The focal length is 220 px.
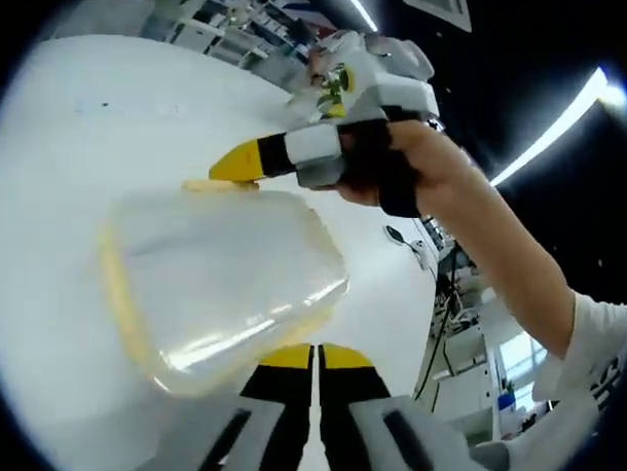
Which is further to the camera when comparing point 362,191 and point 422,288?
point 422,288

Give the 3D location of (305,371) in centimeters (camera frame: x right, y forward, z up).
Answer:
(-0.3, 7.9, -5.8)

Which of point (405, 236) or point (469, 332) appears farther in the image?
point (469, 332)

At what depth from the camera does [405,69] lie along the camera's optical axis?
11.2 centimetres

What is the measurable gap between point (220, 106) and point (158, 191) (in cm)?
30.2

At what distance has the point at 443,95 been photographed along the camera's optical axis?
10.377ft

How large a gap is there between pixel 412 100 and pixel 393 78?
0.02m

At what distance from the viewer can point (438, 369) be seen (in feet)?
7.22

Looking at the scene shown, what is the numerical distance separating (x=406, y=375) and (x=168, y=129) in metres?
0.54

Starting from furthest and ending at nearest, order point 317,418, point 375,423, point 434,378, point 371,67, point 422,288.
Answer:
point 434,378
point 422,288
point 317,418
point 371,67
point 375,423

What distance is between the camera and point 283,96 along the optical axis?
83.4 cm

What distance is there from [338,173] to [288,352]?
0.401 feet

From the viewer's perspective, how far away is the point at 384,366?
26.7 cm

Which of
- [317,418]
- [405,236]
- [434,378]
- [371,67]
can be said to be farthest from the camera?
[434,378]

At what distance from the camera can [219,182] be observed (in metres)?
0.14

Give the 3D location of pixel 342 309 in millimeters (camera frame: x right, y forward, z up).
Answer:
(39, 280, -99)

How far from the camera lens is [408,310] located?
17.38 inches

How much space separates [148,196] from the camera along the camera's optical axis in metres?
0.16

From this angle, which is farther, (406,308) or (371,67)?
(406,308)

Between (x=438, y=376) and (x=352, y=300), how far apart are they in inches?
120.60

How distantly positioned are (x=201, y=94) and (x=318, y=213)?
36.6 centimetres

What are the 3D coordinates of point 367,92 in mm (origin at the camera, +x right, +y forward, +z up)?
(36, 121, 98)

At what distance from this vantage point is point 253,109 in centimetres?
48.2
